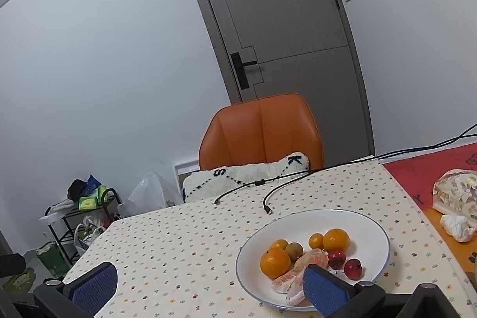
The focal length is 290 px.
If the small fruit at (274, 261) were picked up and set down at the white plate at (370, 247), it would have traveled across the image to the right.
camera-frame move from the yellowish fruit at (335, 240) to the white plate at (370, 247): 45 mm to the right, 9 mm down and 21 mm back
